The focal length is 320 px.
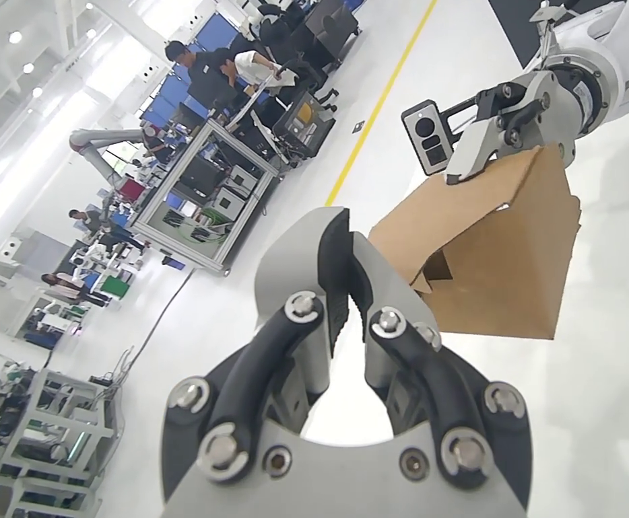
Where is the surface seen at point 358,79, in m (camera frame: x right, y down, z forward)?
(0.457, -1.901, 3.232)

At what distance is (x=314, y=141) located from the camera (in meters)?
3.03

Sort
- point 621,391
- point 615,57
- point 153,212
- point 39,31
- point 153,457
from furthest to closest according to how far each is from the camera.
point 39,31 > point 153,212 > point 153,457 > point 621,391 > point 615,57

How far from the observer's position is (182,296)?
3854mm

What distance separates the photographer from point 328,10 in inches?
152.94

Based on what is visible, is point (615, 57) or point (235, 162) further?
point (235, 162)

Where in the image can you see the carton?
[504,255]

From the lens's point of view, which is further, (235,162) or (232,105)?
(235,162)

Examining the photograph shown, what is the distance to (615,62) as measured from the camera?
0.25m

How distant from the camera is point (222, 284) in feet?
10.21

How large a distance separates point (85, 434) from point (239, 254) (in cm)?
225.2

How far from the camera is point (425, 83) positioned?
2.19 m

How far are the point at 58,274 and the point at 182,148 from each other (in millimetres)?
6034

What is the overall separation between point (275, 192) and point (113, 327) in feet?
14.73

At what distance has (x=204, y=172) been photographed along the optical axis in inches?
145.16

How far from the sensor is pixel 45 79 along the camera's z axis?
645.4cm

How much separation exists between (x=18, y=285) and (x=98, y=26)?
5.83 meters

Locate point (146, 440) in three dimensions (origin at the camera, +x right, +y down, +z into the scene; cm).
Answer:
(-134.4, 145.5, 271.0)
